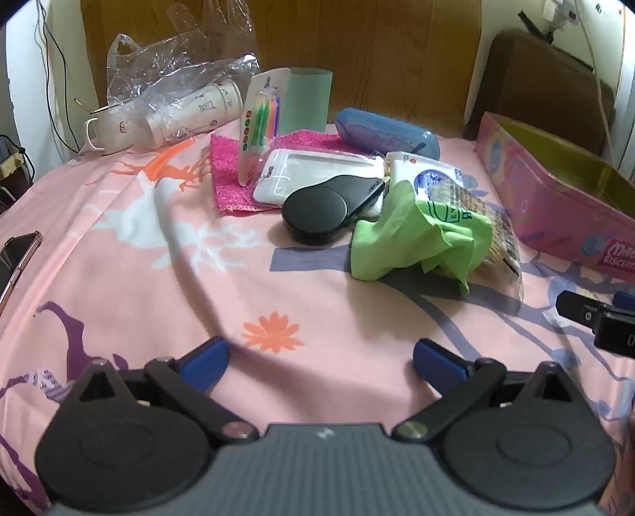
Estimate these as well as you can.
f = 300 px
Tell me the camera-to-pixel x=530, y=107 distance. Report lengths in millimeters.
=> 377 mm
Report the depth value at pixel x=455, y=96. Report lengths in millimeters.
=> 402 mm
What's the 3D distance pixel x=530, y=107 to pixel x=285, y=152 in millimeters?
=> 472 mm
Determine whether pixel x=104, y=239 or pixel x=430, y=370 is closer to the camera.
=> Pixel x=430, y=370
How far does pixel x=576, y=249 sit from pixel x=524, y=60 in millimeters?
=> 391 mm
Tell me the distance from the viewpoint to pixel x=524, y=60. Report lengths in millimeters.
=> 318 mm
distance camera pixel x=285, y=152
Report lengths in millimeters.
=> 240 mm
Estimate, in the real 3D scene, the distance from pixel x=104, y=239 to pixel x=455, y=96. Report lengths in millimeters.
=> 531 mm
